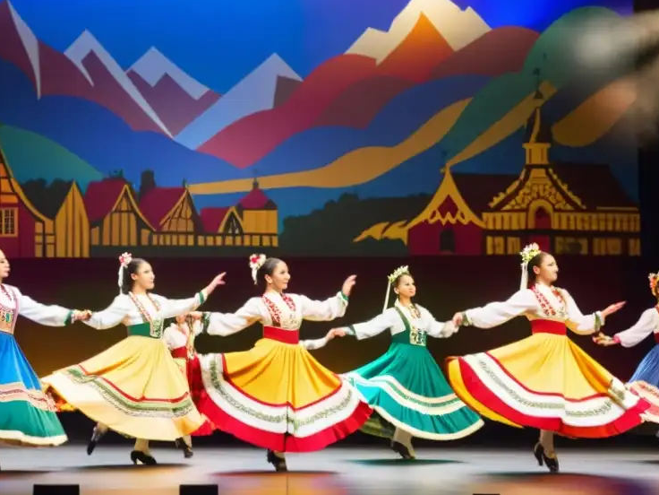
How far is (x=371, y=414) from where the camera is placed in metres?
7.74

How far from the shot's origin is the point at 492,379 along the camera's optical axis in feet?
23.4

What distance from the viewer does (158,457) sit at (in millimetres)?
8250

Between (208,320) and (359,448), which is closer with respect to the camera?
(208,320)

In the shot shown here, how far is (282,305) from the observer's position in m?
7.27

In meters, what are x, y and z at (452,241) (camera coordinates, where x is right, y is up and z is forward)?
(0.88, 0.04, 9.24)

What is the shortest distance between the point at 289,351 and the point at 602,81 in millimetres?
3624

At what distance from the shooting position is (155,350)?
7479mm

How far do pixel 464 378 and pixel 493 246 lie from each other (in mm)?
2318

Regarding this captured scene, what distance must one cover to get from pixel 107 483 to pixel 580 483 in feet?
7.74

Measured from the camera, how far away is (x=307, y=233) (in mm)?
9141

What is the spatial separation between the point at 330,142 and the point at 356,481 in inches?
126

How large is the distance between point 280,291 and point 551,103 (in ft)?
9.77

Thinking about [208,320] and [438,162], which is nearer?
[208,320]

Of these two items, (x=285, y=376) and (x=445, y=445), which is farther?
(x=445, y=445)

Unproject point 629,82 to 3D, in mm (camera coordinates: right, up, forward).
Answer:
(2200, 1205, 9468)

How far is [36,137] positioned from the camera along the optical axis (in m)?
8.95

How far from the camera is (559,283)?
9.63m

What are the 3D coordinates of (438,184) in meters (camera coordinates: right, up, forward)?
(0.78, 0.45, 9.25)

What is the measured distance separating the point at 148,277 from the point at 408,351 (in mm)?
1716

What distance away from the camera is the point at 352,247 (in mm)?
9163
